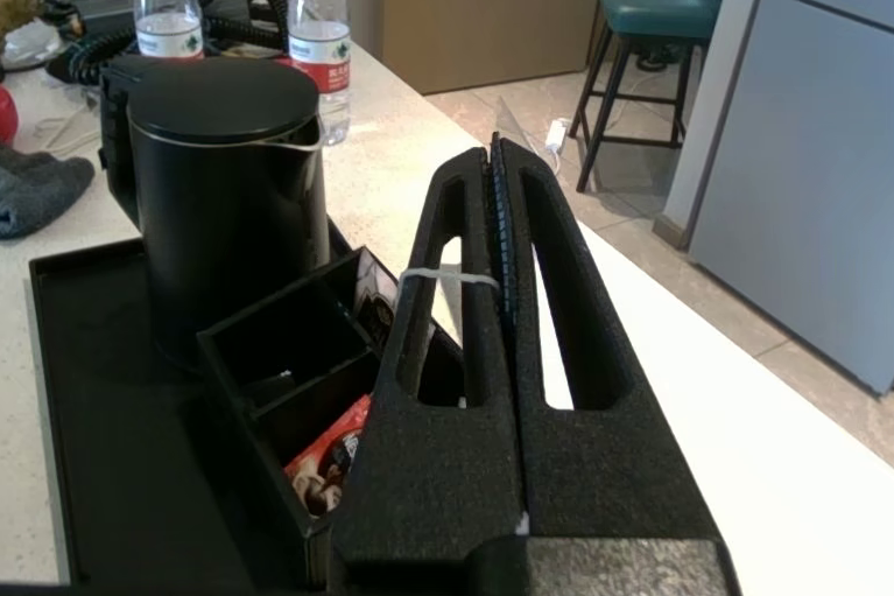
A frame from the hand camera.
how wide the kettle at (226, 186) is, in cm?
12.8 cm.

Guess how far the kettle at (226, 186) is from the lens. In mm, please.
446 mm.

